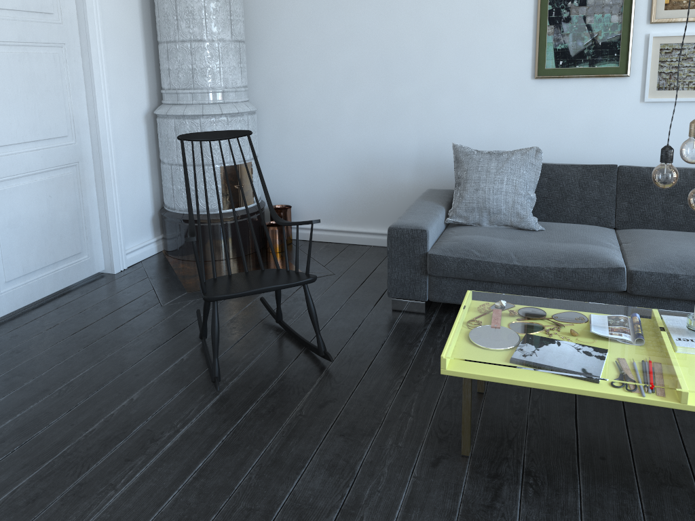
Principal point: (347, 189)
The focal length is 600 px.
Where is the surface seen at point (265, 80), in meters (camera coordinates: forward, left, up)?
(4.51, 0.62, 0.82)

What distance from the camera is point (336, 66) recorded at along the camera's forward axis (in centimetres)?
430

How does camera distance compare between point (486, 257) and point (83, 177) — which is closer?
point (486, 257)

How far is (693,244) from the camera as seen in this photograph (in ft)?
10.0

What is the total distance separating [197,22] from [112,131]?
0.91 meters

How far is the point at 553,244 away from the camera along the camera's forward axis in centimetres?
313

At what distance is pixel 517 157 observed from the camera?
138 inches

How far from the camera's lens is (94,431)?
88.3 inches

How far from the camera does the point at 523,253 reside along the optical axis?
3.05m

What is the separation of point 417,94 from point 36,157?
2.43m

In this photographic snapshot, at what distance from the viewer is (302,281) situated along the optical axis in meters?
2.65

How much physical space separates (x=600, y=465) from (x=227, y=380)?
149 centimetres

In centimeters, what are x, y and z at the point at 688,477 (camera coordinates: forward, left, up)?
(192, -110, -93)

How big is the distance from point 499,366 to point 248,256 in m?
2.63

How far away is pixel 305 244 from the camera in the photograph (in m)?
4.54

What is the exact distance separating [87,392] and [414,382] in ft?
4.52

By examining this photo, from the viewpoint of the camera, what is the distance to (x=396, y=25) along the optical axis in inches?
162

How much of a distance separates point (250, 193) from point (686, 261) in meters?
2.76

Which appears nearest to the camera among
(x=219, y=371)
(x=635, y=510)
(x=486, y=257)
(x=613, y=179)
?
(x=635, y=510)

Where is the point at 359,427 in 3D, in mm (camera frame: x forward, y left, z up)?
(2231, -44, -888)

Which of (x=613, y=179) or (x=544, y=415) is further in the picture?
(x=613, y=179)

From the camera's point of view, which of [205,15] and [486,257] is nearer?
[486,257]

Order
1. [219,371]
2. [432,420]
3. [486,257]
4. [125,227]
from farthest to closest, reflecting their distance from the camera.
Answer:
1. [125,227]
2. [486,257]
3. [219,371]
4. [432,420]
